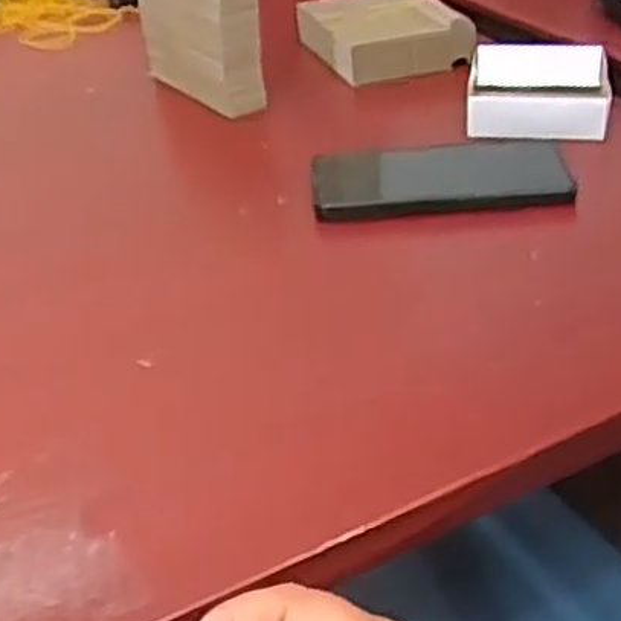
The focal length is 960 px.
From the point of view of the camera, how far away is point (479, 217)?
570 mm

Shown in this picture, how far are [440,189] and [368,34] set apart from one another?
0.222 meters

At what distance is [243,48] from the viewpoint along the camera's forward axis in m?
0.707

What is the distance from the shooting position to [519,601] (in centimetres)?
120.6

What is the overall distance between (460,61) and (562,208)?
0.240 meters

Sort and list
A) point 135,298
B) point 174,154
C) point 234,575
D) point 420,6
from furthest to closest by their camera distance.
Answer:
point 174,154 → point 420,6 → point 135,298 → point 234,575

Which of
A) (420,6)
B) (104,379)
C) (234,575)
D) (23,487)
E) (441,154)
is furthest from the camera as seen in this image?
(420,6)

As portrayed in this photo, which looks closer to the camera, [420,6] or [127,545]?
[127,545]

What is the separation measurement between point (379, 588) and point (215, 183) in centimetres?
67.7

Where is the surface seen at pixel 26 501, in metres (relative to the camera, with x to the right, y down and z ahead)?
(-0.119, 0.081, 0.410)

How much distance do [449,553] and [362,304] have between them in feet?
2.845

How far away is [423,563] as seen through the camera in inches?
51.57

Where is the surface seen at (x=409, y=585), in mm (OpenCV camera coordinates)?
(138, 381, 1298)

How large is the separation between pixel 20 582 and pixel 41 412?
0.345 feet

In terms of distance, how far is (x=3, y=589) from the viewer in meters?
0.366

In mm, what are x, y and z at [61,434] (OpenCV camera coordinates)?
(-113, 57, 446)

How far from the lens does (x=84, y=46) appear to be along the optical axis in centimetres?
91.0

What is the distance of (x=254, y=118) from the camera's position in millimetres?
836

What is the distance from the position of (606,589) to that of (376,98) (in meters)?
0.773

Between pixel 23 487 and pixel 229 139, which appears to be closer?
pixel 23 487

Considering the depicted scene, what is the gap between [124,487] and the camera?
0.416m

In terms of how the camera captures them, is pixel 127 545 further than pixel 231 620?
Yes

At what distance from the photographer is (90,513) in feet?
1.318
